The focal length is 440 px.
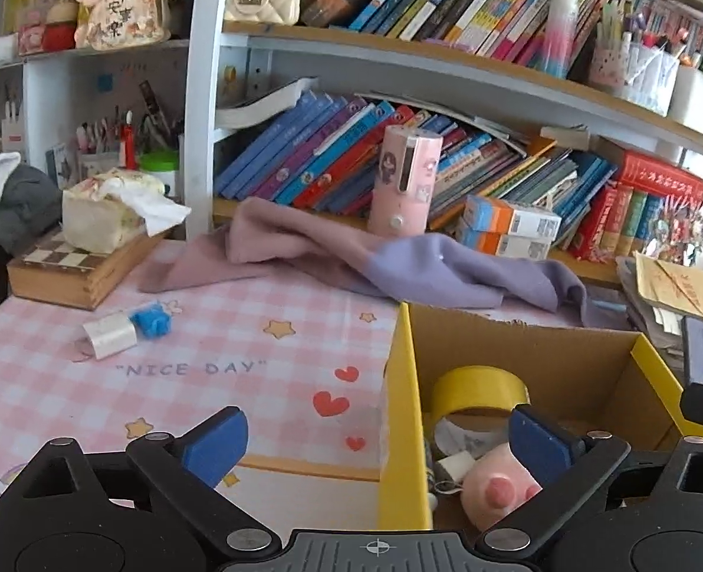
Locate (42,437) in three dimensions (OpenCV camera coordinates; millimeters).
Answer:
(-274, 127, 299)

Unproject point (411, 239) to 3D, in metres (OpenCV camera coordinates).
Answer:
(0.077, -0.059, 0.563)

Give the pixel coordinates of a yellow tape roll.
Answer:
(476,390)

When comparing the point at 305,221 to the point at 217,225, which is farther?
the point at 217,225

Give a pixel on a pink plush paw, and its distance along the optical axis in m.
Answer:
(494, 493), 0.259 m

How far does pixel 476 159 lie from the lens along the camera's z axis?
641mm

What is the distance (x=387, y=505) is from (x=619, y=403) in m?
0.25

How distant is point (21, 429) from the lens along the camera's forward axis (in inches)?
11.79

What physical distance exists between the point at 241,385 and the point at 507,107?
65.0 centimetres

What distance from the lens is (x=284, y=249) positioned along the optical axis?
0.56m

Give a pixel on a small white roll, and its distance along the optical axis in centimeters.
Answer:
(111, 334), 40.0 centimeters

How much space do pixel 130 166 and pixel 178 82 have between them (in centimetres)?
28.8

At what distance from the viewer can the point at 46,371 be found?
367 mm

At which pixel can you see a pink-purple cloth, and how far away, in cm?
[391,263], 53.7 cm

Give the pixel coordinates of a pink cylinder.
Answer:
(406,180)

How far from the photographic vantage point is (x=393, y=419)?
297mm

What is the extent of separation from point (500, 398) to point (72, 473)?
0.976 feet

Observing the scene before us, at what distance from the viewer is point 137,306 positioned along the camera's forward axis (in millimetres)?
486

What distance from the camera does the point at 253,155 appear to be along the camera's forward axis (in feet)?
2.20

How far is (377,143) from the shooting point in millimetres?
645

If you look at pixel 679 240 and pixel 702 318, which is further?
pixel 679 240

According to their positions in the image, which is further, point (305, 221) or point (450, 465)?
point (305, 221)

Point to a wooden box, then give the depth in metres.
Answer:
(78, 269), 0.451 metres
